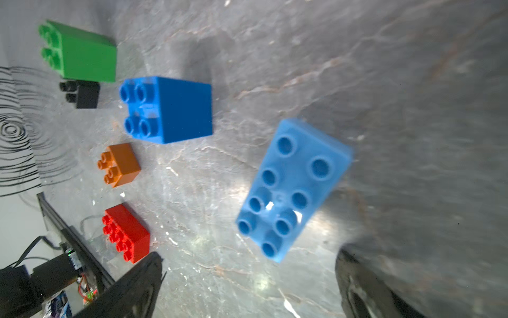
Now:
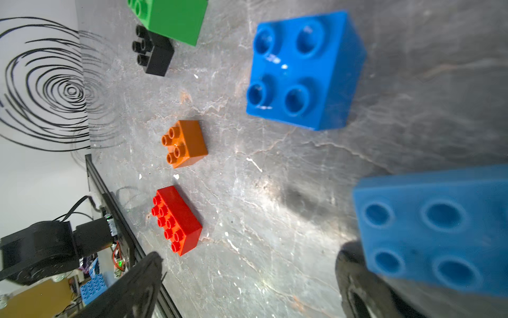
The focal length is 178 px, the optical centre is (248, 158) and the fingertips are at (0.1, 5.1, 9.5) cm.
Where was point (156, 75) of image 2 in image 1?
[89, 108]
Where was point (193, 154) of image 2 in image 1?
[125, 172]
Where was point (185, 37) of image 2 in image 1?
[102, 78]
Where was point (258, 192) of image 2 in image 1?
[179, 192]
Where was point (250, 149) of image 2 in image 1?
[167, 160]
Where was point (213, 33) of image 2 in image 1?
[125, 72]
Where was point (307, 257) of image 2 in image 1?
[216, 232]
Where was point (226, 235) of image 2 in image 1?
[167, 234]
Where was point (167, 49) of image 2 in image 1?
[91, 86]
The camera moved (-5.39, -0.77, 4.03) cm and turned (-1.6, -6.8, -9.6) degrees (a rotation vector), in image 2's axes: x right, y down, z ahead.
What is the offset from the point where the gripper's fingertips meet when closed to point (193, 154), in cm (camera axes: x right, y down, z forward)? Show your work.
In image 1: (125, 172)
Lens distortion: small
Without the rotation = (125, 172) rotated by (1.6, 6.8, 9.6) degrees = (154, 149)
Disparity in x = 154 - 193 = -39 px
Pixels from centre = 154 - 248 = -94 px
Depth = (focal length * move right - pixels from centre * move ahead) / disparity = (178 * (-5.39) - (-94) * 4.03) / (-39) = (-959.42 - (-378.82)) / (-39) = -580.6 / (-39) = 14.9 cm
Right of the camera = (x - centre x) * depth / focal length = (193 - 248) * 14.9 / 178 = -4.6 cm
Down from the camera = (y - centre y) * depth / focal length = (154 - 158) * 14.9 / 178 = -0.3 cm
From the fingertips = (right, down, depth) - fingertips = (-4.6, -0.3, 14.9) - (0.1, 5.1, 9.5) = (-4.7, -5.4, 5.4) cm
Would the fingertips close on that exact spot? no
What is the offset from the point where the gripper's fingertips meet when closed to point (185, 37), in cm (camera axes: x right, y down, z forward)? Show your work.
In image 1: (102, 78)
Lens distortion: small
Without the rotation = (102, 78) rotated by (1.6, 6.8, 9.6) degrees = (147, 58)
Disparity in x = 147 - 185 = -38 px
Pixels from centre = 147 - 248 = -101 px
Depth = (focal length * move right - pixels from centre * move ahead) / disparity = (178 * (-5.39) - (-101) * 4.03) / (-38) = (-959.42 - (-407.03)) / (-38) = -552.39 / (-38) = 14.5 cm
Right of the camera: about -5.1 cm
Down from the camera: about -9.2 cm
From the fingertips = (right, down, depth) - fingertips = (-5.1, -9.2, 14.5) - (0.1, 5.1, 9.5) = (-5.2, -14.3, 5.0) cm
Would the fingertips close on that exact spot? no
